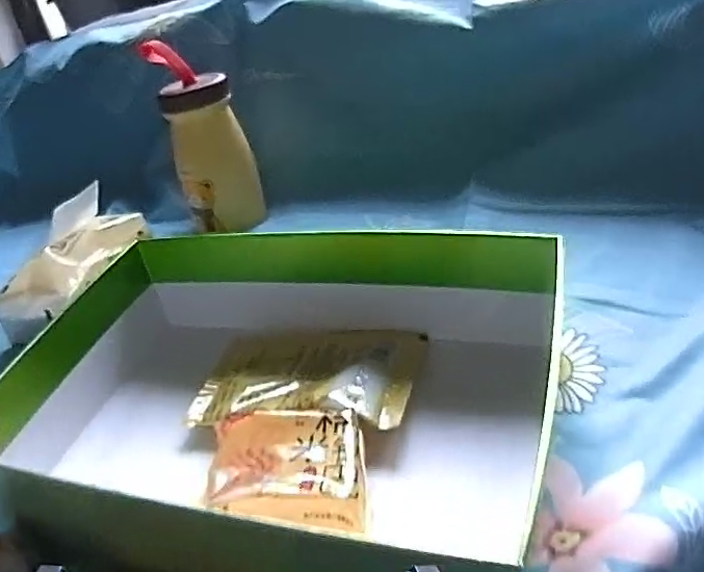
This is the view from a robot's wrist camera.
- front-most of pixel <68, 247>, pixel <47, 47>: pixel <68, 247>
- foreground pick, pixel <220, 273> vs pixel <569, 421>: pixel <569, 421>
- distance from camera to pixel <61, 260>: 44.8 centimetres
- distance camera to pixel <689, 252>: 41.9 centimetres
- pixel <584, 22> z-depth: 51.3 centimetres
